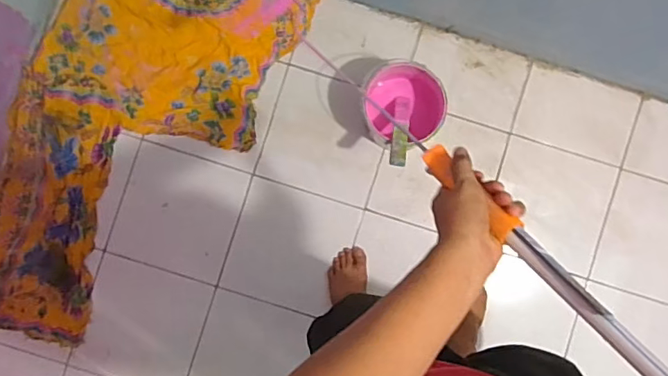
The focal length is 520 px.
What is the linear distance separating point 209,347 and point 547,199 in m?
0.895

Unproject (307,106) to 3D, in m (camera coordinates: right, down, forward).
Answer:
(-0.065, -0.203, 1.289)

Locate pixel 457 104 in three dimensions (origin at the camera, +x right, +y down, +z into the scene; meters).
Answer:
(0.311, -0.211, 1.287)

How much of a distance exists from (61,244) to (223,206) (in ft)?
1.314

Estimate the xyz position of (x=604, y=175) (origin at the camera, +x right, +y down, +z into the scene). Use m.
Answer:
(0.659, -0.030, 1.233)

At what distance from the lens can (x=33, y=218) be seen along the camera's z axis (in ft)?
4.309

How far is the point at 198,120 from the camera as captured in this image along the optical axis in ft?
4.255

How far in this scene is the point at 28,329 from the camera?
1.296m

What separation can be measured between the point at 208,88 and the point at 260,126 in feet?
0.521

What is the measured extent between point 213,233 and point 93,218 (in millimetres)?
296

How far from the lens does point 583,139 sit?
1.273 m

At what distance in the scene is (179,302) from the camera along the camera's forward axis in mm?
1292

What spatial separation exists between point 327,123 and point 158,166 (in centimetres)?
43.1

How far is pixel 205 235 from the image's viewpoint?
129.6 cm

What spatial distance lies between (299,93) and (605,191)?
2.583ft

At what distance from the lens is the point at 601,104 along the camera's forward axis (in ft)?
4.121

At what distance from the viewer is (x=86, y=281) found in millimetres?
1306

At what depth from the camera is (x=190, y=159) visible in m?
1.299
